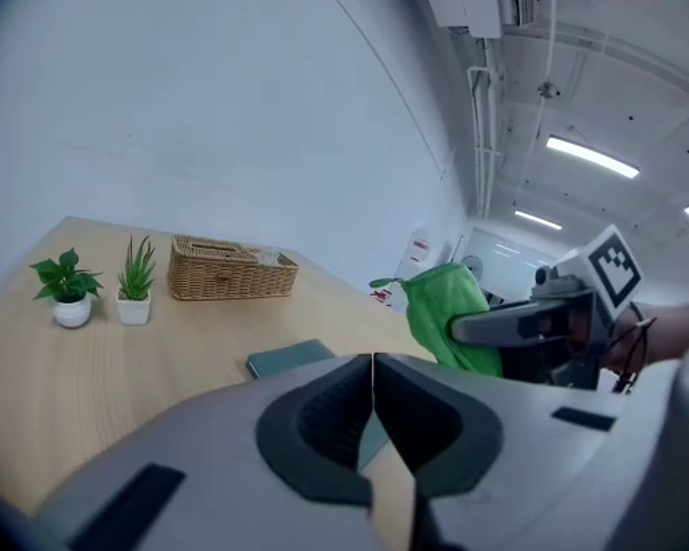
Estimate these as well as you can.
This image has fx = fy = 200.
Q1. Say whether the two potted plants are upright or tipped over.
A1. Both upright

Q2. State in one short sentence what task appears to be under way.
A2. A hand-held gripper is holding a green fabric item above a table.

Q3. What's the depth to point (524, 213) in feet? No need to be exact.
A3. 12 ft

Q4. how far away is the notebook at (289, 361) from the camera in this shot
Report lengths in feet. No need to be exact.
A4. 1 ft

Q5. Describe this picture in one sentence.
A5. A wide-angle gripper view shows a wooden table with two small potted plants, a wicker basket and a dark green notebook-like item, while another gripper on the right holds a bright green fabric item.

Q6. Between point (301, 272) and point (328, 302), which is nearer the lens?
A6. point (328, 302)

Q7. How far into the scene is point (497, 294), counting from the camera in feet? No need to be exact.
A7. 13 ft

